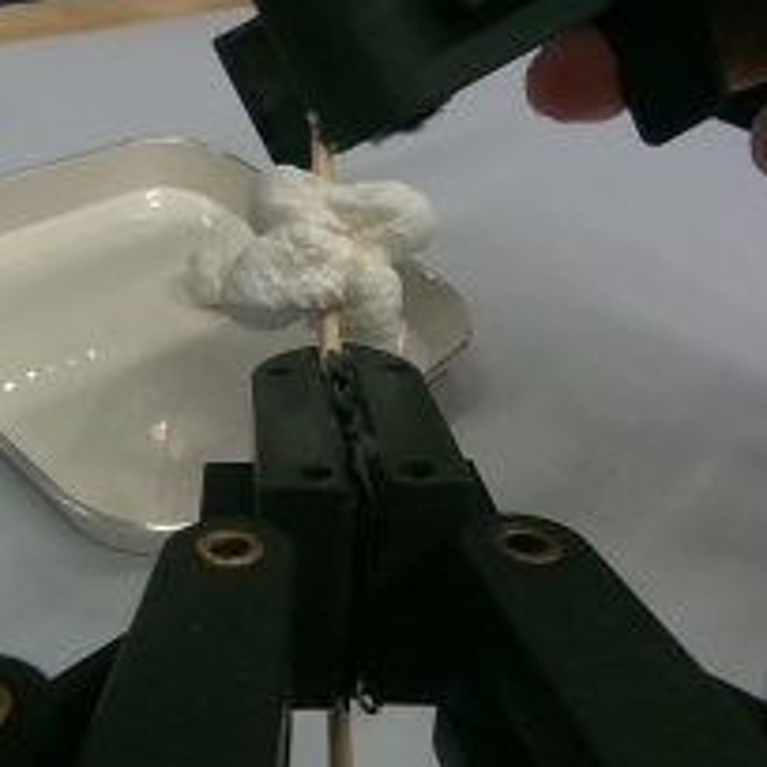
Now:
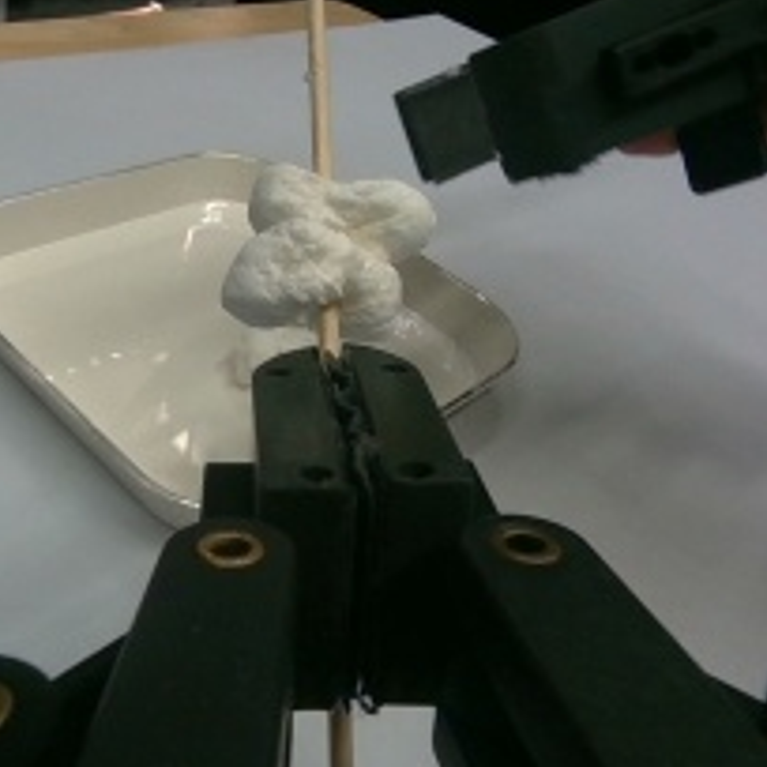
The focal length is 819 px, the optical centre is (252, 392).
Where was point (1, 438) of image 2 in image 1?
out of view
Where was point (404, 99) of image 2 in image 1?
moved
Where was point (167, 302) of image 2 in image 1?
[101, 300]
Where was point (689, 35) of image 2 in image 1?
moved
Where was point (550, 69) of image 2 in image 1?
moved
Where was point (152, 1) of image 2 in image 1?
out of view
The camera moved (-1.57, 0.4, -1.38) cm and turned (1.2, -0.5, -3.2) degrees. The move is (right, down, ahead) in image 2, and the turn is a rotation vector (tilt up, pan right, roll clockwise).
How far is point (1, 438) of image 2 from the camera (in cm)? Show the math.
Match in image 1: out of view, so can't triangulate
Depth by eye: about 22.0 cm
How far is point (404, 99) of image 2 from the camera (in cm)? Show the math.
Match in image 1: it moved, so can't triangulate
Depth by eye: about 19.7 cm
